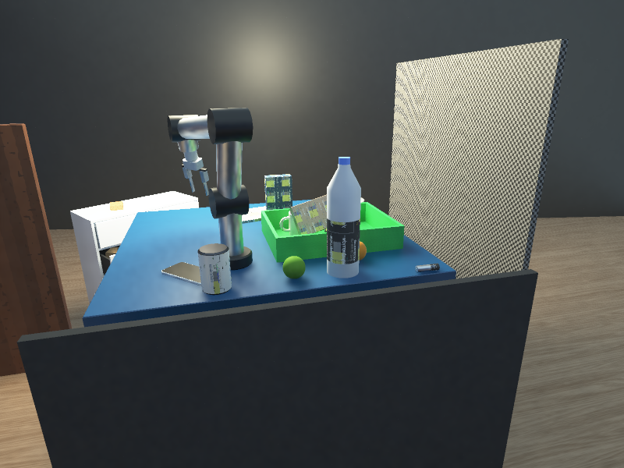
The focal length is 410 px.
<question>Give me the range from the camera to the box at (278, 191).
A. 150cm B. 224cm</question>
<answer>A. 150cm</answer>
<question>Is the gap between the camera and the bottle at (343, 221) smaller than 200cm?
A. No B. Yes</question>
<answer>B. Yes</answer>
<question>Could you work out the distance between the box at (278, 191) and the bottle at (343, 221)?
A. 21cm B. 51cm C. 33cm</question>
<answer>B. 51cm</answer>
